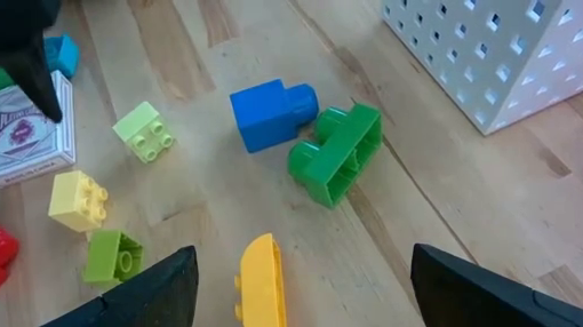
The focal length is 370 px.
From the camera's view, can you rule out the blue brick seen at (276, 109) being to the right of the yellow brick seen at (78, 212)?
no
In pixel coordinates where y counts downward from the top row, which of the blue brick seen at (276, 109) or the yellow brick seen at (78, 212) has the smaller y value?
the blue brick
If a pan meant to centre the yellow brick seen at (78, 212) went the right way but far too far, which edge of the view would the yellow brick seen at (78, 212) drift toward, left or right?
right
